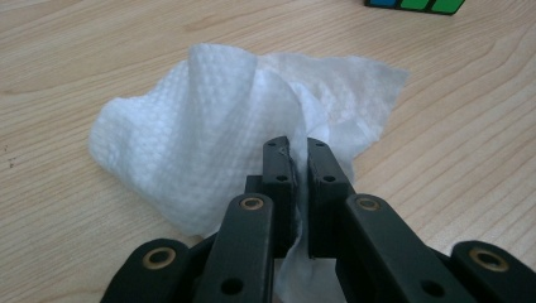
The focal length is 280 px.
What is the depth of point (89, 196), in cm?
11.1
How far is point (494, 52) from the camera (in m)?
0.154
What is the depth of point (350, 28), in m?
0.157
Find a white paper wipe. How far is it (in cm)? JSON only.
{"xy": [177, 138], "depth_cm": 10.0}
